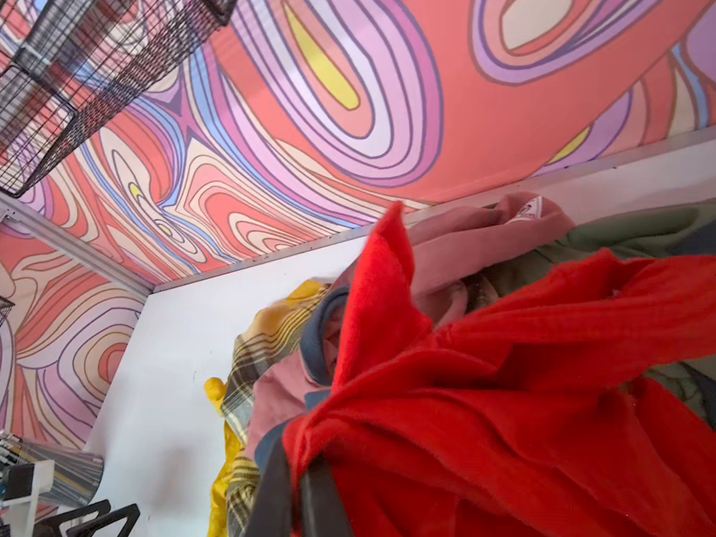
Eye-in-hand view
Need to know the nearer one: the point at (26, 511) or the point at (67, 396).
=> point at (26, 511)
The point at (168, 467) vs the point at (142, 9): is the first one farther from the camera?
=> yes
What's the camera's distance to the point at (48, 378) (centimetres)? Digits only.
=> 67.8
Depth reading at the point at (238, 76) (centimetres)? Digits only.
=> 42.0
Say the depth of the point at (681, 37). (in centimetres) Digits only.
=> 37.5
What is the direct line distance between the point at (142, 9) and the point at (238, 76) (centimetres)? Digits only.
=> 12.5
How far apart are the point at (48, 378) and the point at (67, 396) in real space, point to point (centimetres)? Digits only.
=> 5.8
